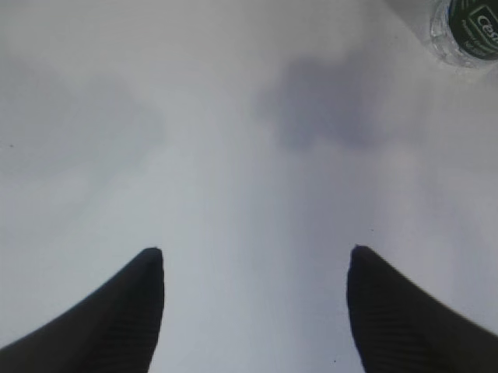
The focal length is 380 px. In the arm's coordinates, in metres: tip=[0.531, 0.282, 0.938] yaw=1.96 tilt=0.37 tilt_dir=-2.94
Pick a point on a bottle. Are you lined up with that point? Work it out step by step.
Bottle: at (464, 25)
Going straight down, the gripper lands at: (237, 216)
Error right in the image ≈ 0.144 m
Error up in the image ≈ 0.129 m
Image right, in the arm's axes = (cos(yaw), sin(yaw)) = (cos(1.96), sin(1.96)) = (-0.379, 0.925)
Image up, in the arm's axes = (-sin(yaw), cos(yaw)) = (-0.925, -0.379)
Move = error right × image right + error up × image up = 0.144 × (-0.379, 0.925) + 0.129 × (-0.925, -0.379) = (-0.174, 0.084) m
Goal = tip + move = (0.531, 0.282) + (-0.174, 0.084) = (0.357, 0.366) m
Distance to move = √((-0.174)² + 0.084²) = 0.193 m
Lined up (within 0.02 m)? 0.193 ≥ 0.02, so no
